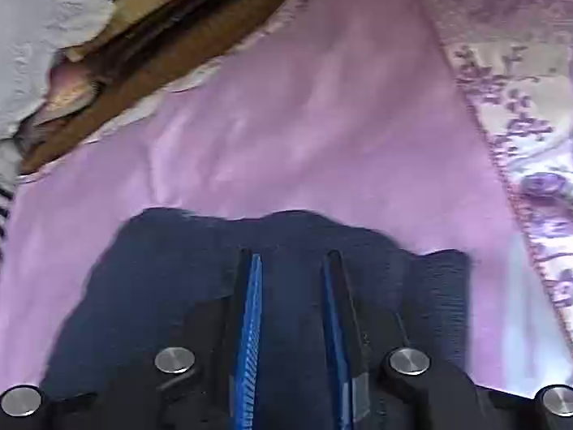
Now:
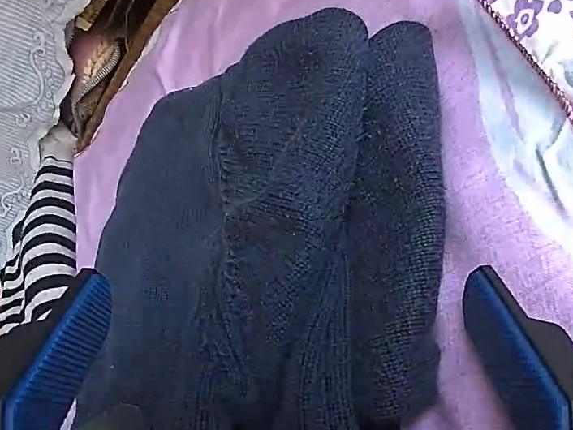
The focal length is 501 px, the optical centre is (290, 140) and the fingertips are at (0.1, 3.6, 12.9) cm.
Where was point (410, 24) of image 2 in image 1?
[459, 255]
